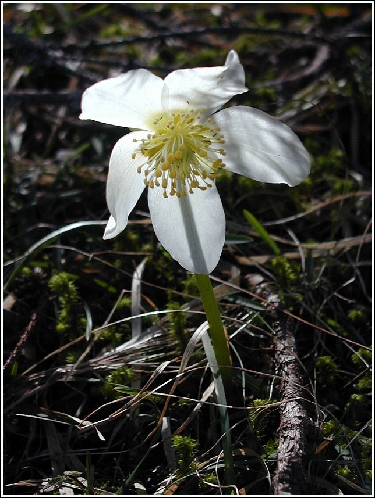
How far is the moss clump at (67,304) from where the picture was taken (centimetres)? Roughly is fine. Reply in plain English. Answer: The moss clump at (67,304) has a depth from the camera of 26 centimetres.
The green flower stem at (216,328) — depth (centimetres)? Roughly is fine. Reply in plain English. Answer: From where the picture was taken, the green flower stem at (216,328) is about 22 centimetres away.
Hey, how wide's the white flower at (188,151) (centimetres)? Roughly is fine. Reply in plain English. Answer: To fit around the white flower at (188,151), the fingers should spread 7 centimetres.
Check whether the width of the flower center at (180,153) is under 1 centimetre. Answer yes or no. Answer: No
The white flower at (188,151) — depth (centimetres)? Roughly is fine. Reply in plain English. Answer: The distance from the camera to the white flower at (188,151) is 22 centimetres.
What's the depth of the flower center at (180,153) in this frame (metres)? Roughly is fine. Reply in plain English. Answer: The z-distance from the camera to the flower center at (180,153) is 0.21 metres.
